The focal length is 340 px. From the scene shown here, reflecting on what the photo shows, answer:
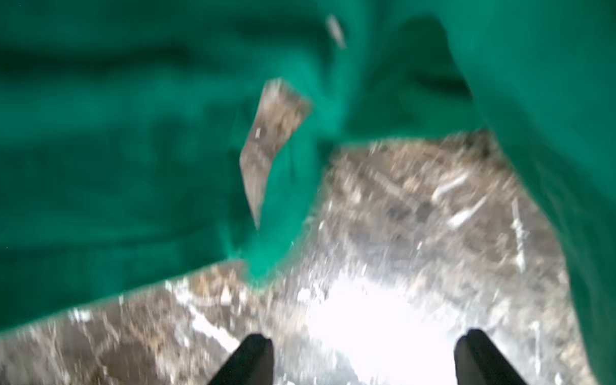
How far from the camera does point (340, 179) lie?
212mm

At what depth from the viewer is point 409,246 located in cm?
19.5

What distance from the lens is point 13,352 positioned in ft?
1.278

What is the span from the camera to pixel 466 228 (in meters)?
0.178

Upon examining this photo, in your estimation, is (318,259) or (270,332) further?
(270,332)

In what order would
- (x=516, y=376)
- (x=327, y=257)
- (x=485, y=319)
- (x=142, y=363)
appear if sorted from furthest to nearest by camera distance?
(x=142, y=363) → (x=327, y=257) → (x=485, y=319) → (x=516, y=376)

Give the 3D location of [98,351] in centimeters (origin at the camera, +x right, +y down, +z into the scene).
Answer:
(-16.9, 12.0, 33.1)

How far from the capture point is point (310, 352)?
232 millimetres

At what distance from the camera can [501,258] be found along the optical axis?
171 millimetres

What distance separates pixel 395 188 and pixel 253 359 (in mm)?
129

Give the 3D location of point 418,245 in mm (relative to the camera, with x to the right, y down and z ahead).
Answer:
(64, 28, 192)

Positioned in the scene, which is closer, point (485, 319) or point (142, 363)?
point (485, 319)

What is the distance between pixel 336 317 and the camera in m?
0.221

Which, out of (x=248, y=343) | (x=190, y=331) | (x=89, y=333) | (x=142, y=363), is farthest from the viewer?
(x=89, y=333)

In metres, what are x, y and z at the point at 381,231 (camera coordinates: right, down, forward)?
(0.045, 0.021, 0.202)

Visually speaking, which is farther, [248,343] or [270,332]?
[270,332]

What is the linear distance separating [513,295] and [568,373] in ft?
0.135

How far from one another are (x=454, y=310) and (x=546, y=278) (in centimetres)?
5.1

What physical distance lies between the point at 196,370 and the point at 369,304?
14.7cm

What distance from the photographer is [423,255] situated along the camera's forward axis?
0.626ft

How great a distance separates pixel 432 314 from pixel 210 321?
16.0 cm

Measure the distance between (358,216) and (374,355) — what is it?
0.078 meters

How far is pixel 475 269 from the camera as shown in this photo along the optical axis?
0.584 feet
